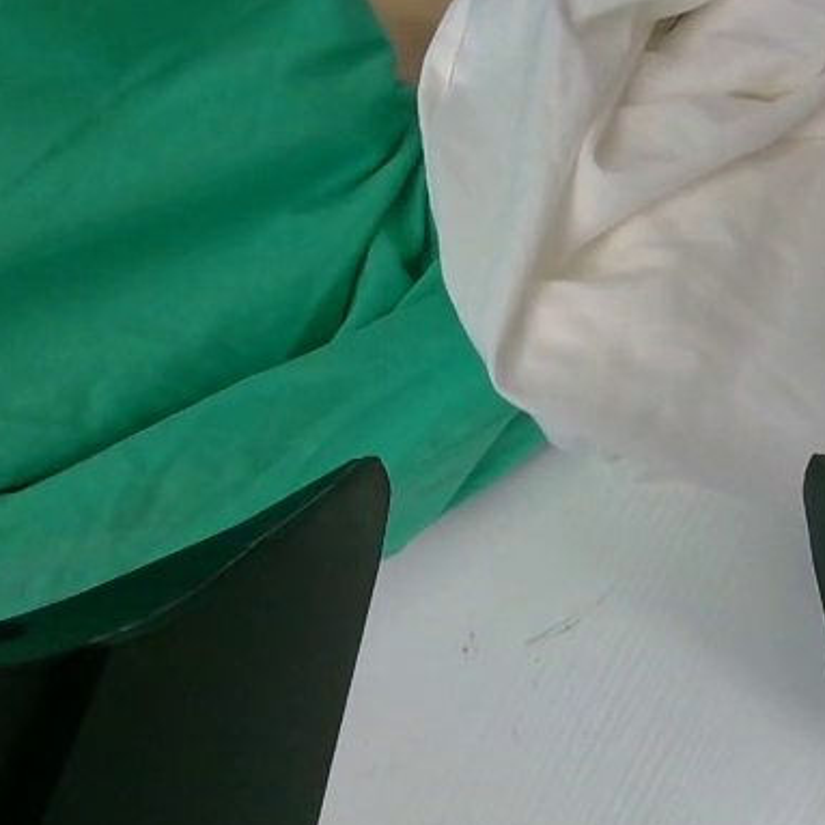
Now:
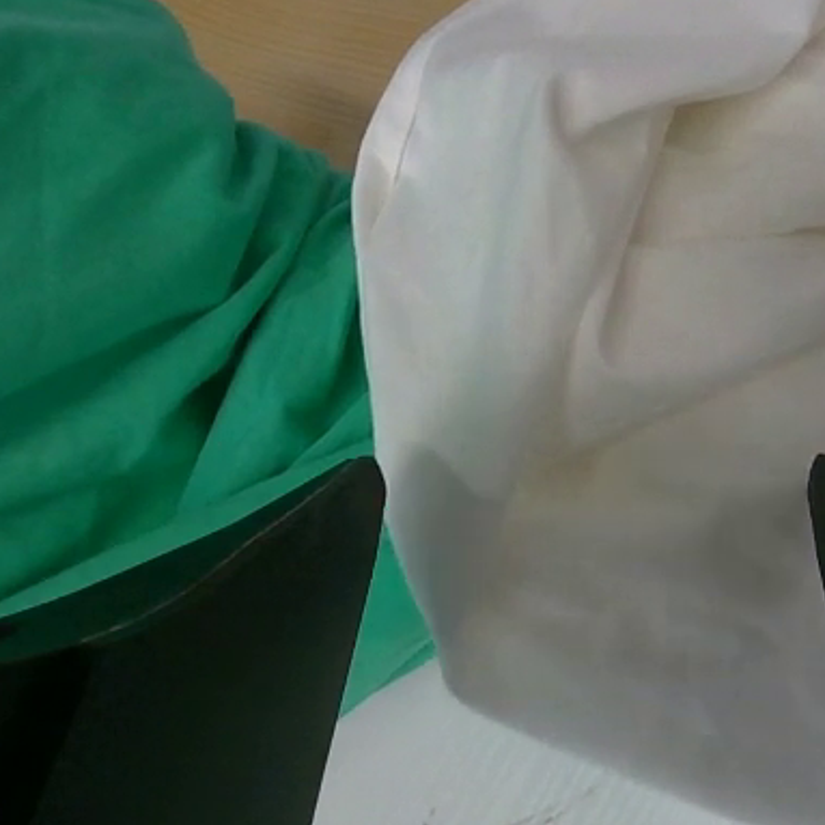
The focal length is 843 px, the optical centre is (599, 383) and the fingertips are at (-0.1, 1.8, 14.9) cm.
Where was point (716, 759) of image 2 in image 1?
[679, 446]
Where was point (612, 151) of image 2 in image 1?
[606, 40]
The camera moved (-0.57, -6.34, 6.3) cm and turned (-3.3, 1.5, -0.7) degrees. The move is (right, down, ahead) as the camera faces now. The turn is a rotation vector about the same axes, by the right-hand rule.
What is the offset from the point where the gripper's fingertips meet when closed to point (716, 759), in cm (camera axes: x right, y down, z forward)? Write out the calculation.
In image 1: (679, 446)
Lens distortion: small
Without the rotation = (679, 446) rotated by (3.3, -1.5, 0.7) degrees = (656, 398)
Disparity in y = 398 - 759 = -361 px
Pixels from centre = 398 - 383 = 15 px
Depth = (focal length * move down - pixels from centre * move ahead) / disparity = (843 * (-6.34) - 15 * 6.3) / (-361) = (-5344.62 - 94.5) / (-361) = -5439.12 / (-361) = 15.1 cm
Right of the camera = (x - centre x) * depth / focal length = (716 - 599) * 15.1 / 843 = 2.1 cm
Down from the camera = (y - centre y) * depth / focal length = (759 - 383) * 15.1 / 843 = 6.7 cm
From the fingertips = (right, down, depth) - fingertips = (2.1, 6.7, 15.1) - (-0.1, 1.8, 14.9) = (2.2, 4.9, 0.2) cm
Between the fingers? no
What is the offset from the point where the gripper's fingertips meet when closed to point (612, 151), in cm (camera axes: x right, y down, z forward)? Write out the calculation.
In image 1: (606, 40)
Lens distortion: small
Without the rotation = (606, 40) rotated by (3.3, -1.5, 0.7) degrees = (588, -18)
Disparity in y = -18 - 151 = -169 px
Pixels from centre = -18 - 383 = -401 px
Depth = (focal length * move down - pixels from centre * move ahead) / disparity = (843 * (-6.34) - (-401) * 6.3) / (-169) = (-5344.62 - (-2526.3)) / (-169) = -2818.32 / (-169) = 16.7 cm
Right of the camera = (x - centre x) * depth / focal length = (612 - 599) * 16.7 / 843 = 0.3 cm
Down from the camera = (y - centre y) * depth / focal length = (151 - 383) * 16.7 / 843 = -4.6 cm
From the fingertips = (right, down, depth) - fingertips = (0.3, -4.6, 16.7) - (-0.1, 1.8, 14.9) = (0.4, -6.4, 1.8) cm
Between the fingers? no
